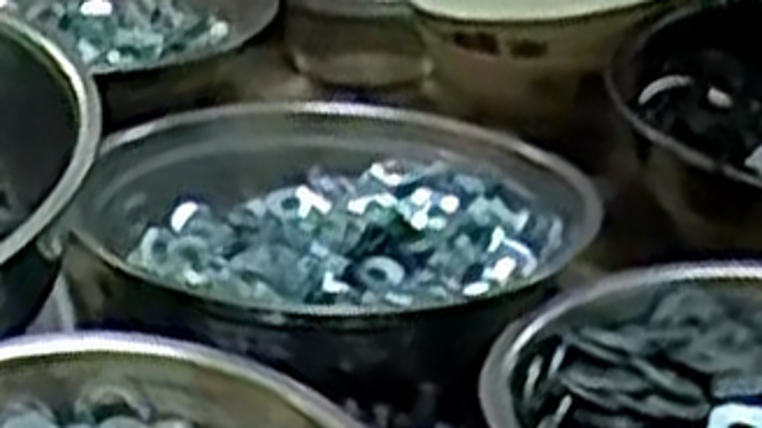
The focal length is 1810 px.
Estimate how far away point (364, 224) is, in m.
0.753
